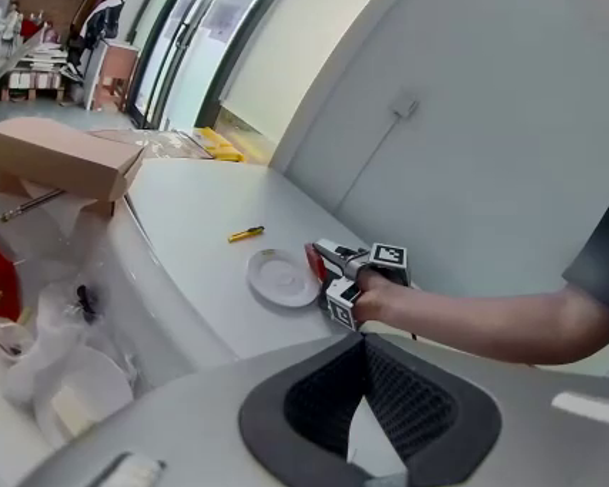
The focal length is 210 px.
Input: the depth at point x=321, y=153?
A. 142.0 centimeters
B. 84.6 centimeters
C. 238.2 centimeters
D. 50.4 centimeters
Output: B
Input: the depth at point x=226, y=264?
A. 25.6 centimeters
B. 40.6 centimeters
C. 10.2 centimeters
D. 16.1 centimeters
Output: B
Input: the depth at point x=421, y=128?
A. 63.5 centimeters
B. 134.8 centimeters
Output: A
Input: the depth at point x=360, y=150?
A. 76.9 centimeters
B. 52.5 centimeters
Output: A
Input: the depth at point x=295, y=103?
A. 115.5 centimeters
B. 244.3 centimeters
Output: A
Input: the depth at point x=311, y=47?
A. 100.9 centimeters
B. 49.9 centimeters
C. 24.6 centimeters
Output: A
